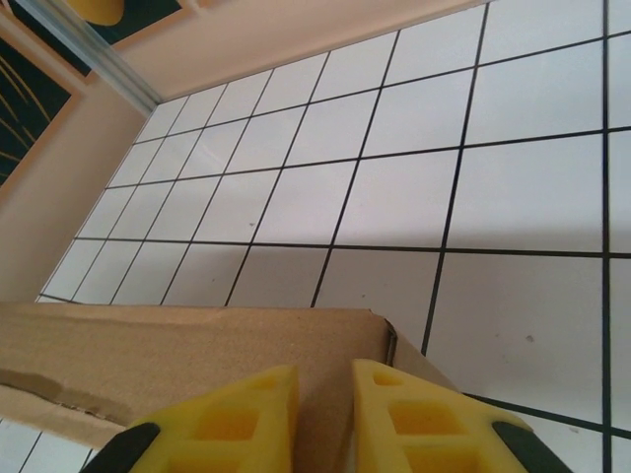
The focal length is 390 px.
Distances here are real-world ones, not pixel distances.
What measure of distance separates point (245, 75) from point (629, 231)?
55.7 cm

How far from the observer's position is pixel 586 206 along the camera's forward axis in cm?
25.6

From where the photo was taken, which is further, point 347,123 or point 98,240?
point 98,240

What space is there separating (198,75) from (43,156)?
0.984 feet

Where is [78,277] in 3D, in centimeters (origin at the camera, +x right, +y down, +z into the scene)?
(-34.6, 5.4, 56.4)

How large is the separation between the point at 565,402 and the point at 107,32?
0.83 meters

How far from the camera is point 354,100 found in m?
0.44

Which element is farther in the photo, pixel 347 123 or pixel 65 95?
pixel 65 95

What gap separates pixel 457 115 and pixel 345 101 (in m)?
0.14

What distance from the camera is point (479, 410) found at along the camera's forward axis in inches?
2.63

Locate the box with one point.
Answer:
(177, 355)

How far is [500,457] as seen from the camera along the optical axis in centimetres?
5.4

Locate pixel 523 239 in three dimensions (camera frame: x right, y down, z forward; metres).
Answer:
(0.143, 0.000, 0.266)

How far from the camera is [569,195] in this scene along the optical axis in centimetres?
26.5

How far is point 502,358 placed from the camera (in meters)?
0.24

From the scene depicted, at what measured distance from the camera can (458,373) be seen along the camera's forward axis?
24.4 cm

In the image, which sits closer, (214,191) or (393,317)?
(393,317)

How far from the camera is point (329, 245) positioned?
1.154ft
